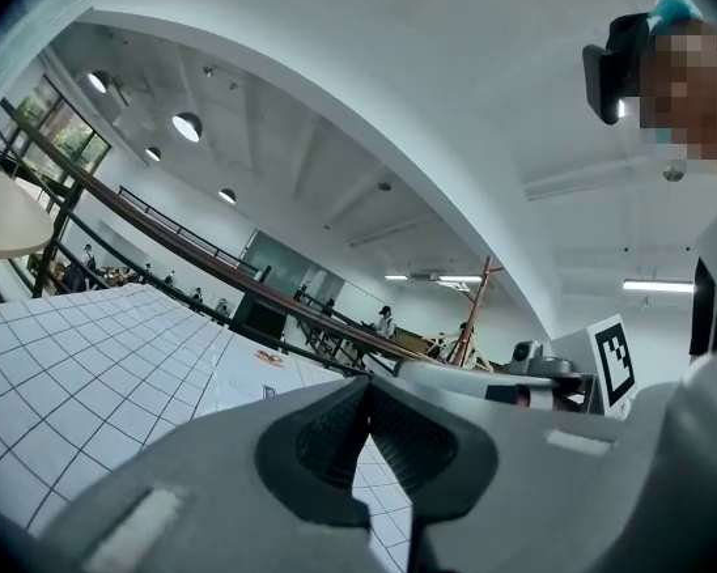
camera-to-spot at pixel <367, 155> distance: 3.06 meters
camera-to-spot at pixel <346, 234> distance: 5.88 meters
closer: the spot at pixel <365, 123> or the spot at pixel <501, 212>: the spot at pixel <365, 123>
